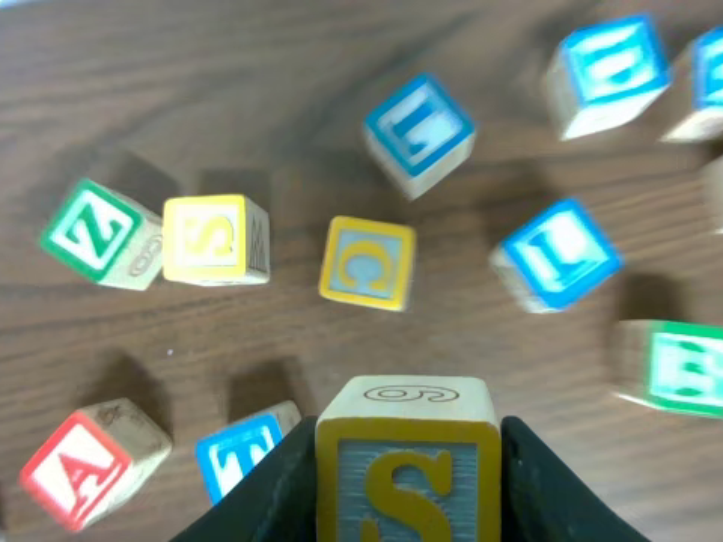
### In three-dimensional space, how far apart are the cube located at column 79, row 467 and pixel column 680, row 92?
26.4 cm.

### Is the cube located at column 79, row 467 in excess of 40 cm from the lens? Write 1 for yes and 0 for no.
0

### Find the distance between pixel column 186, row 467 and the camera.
20.4 cm.

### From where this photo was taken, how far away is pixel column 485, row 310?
19.8 cm.

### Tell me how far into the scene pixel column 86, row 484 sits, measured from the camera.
17.7 cm.

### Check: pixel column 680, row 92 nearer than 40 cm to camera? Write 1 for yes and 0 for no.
1

